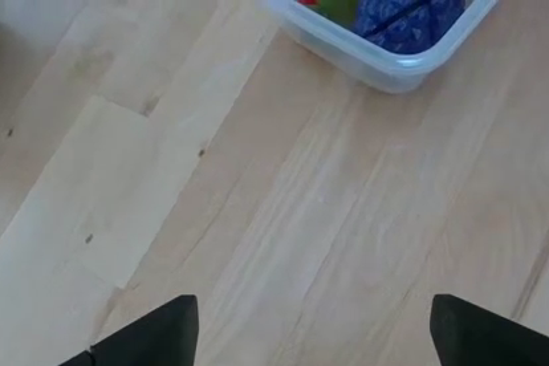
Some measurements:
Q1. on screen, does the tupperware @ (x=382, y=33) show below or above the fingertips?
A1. Above.

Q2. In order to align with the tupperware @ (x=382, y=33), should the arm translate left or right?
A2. Right.

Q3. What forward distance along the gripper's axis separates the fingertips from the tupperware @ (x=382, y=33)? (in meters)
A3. ~0.127 m.

